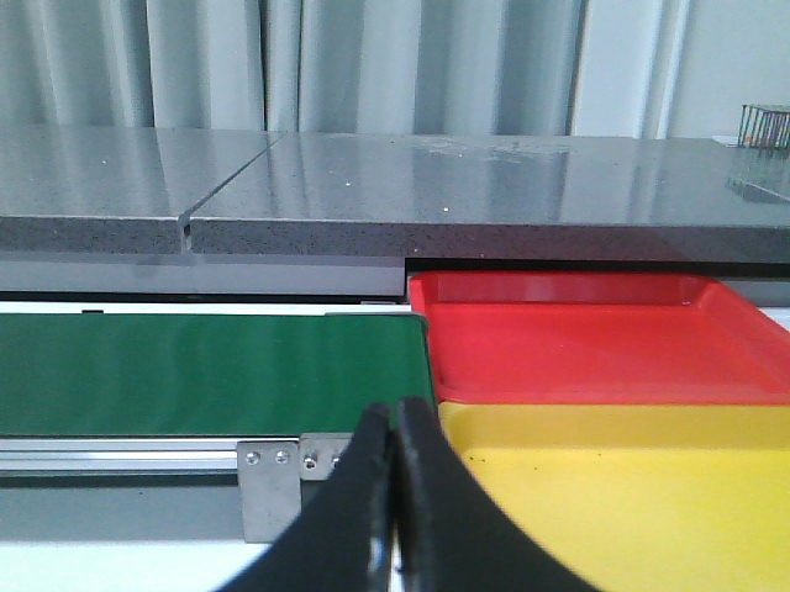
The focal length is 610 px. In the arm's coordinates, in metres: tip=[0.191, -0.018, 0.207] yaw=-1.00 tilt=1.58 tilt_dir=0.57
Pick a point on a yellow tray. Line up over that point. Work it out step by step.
Yellow tray: at (616, 493)
Where the gripper would land: below the picture
Error right in the picture: about 0.127 m
Error up in the picture: about 0.217 m
Picture right, in the arm's axes = (cos(yaw), sin(yaw)) = (cos(-1.00), sin(-1.00)) = (0.540, -0.841)
Picture up, in the arm's axes = (-sin(yaw), cos(yaw)) = (0.841, 0.540)
Move = error right * picture right + error up * picture up = 0.127 * (0.540, -0.841) + 0.217 * (0.841, 0.540) = (0.251, 0.010) m
Goal = tip + move = (0.191, -0.018) + (0.251, 0.010) = (0.442, -0.008) m
Distance to move = sqrt(0.251^2 + 0.010^2) = 0.251 m
Lined up before the move (within 0.02 m)? 0.251 >= 0.02, so no
